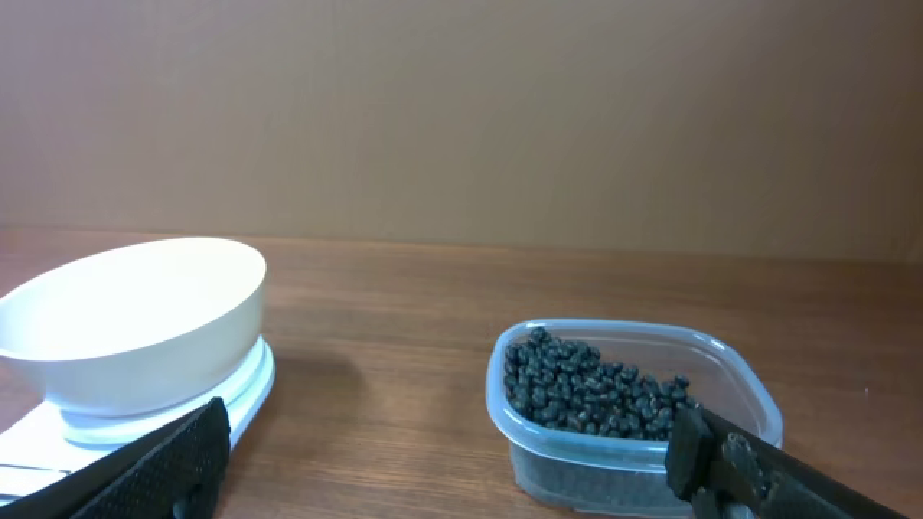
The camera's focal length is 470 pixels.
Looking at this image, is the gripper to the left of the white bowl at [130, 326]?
Nope

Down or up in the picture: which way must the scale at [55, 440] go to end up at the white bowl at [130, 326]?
Up

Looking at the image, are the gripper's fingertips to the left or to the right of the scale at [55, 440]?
Right

